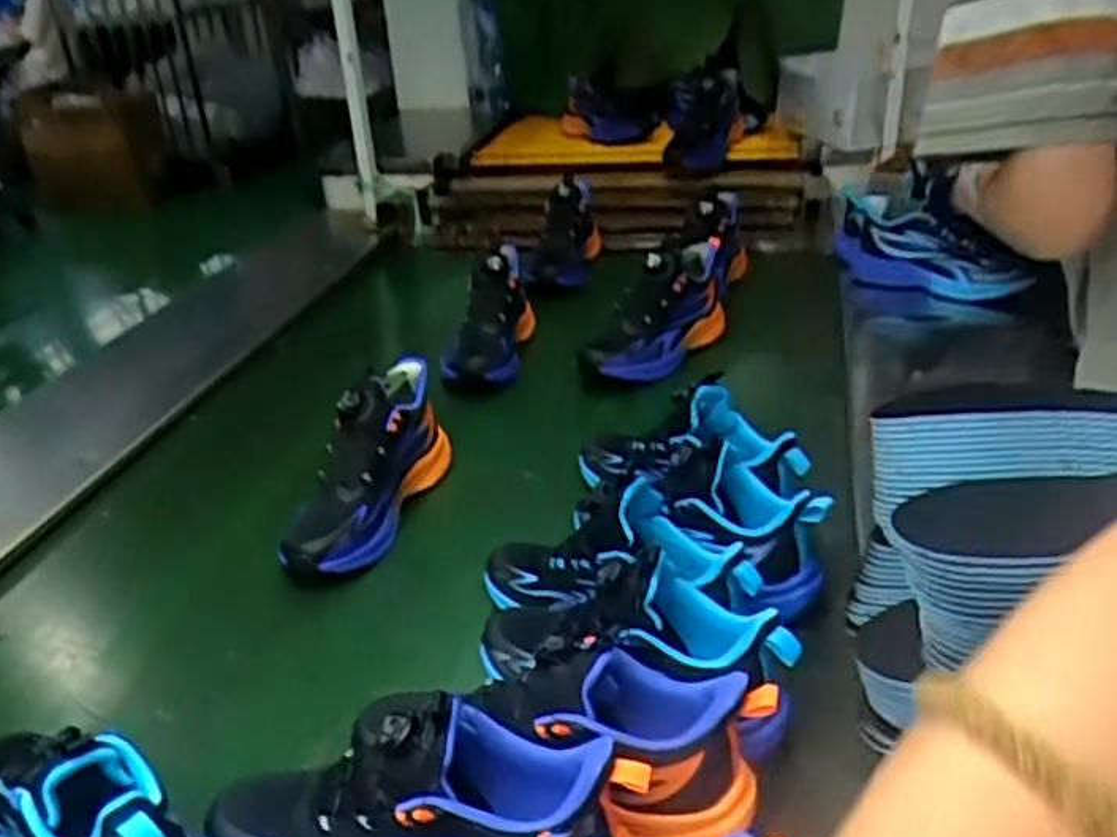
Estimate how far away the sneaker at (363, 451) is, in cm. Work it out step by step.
Opposite edges: (423, 357), (334, 577)
Physical size across the view ≈ 24.0 cm
Apparent size = sqrt((423 - 334)^2 + (577 - 357)^2) = 237 px
Focal length ≈ 950 px
Distance from the camera = focal length * physical size / apparent size = 950 * 24.0 / 237 = 96.2 cm
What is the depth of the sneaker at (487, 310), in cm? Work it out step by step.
Opposite edges: (514, 246), (465, 387)
Physical size across the view ≈ 20.5 cm
Apparent size = sqrt((514 - 465)^2 + (387 - 246)^2) = 149 px
Distance from the camera = focal length * physical size / apparent size = 950 * 20.5 / 149 = 130.7 cm
